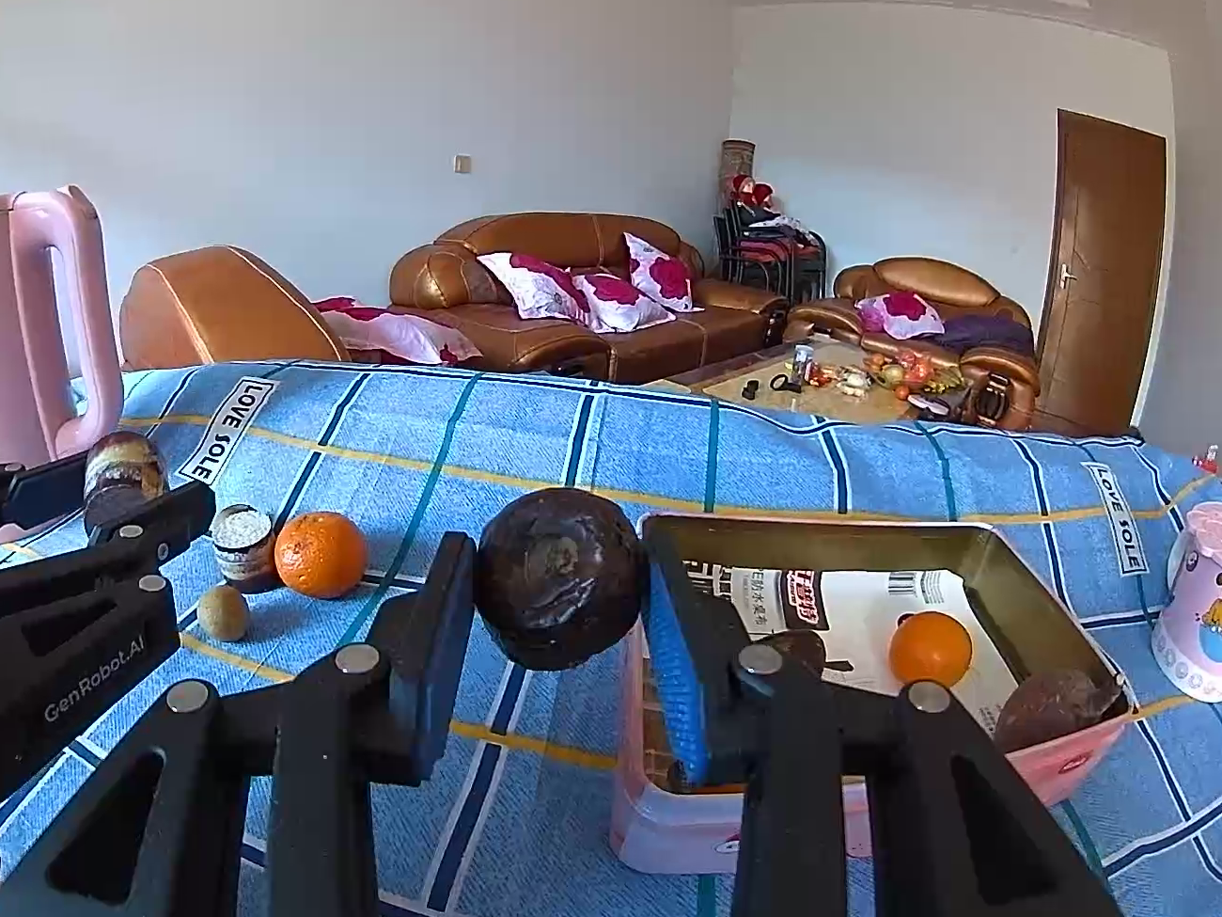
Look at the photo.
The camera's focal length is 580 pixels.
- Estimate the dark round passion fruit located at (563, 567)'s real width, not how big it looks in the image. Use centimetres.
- 3.5 cm
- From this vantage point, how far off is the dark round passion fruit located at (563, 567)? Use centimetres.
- 10.6 cm
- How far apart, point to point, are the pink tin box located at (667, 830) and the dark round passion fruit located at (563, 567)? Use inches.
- 3.5 in
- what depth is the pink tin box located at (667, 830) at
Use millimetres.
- 121 mm
